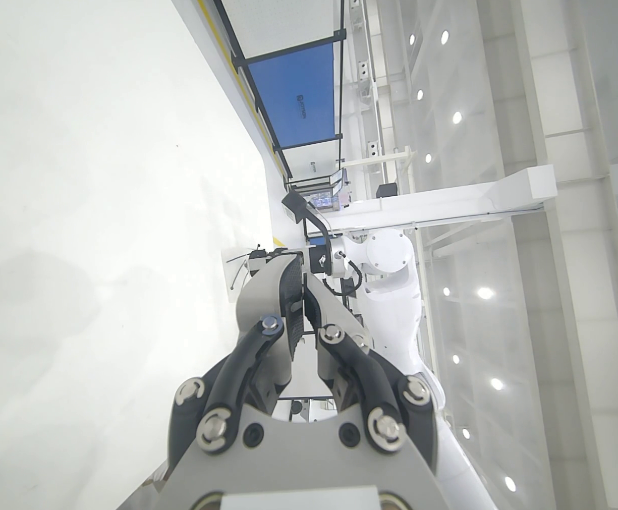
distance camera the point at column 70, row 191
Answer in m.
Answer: roughly 0.165 m
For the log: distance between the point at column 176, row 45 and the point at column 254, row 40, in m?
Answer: roughly 2.128 m
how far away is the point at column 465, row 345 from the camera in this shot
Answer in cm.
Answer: roughly 365.2 cm
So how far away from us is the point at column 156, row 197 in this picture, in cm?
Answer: roughly 25.7 cm
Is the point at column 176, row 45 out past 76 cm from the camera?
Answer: no
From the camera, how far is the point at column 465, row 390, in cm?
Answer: roughly 365.5 cm
